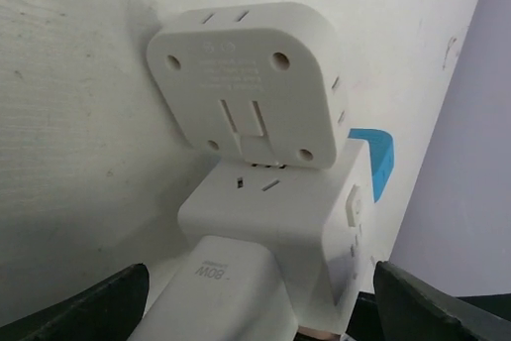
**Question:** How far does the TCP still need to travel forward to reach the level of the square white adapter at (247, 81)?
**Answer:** 1.0 in

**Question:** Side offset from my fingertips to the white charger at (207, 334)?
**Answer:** 0.5 in to the left

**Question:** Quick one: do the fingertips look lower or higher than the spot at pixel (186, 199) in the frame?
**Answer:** lower

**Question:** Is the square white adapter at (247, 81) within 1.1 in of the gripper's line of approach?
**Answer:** no

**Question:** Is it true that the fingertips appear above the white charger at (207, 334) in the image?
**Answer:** yes

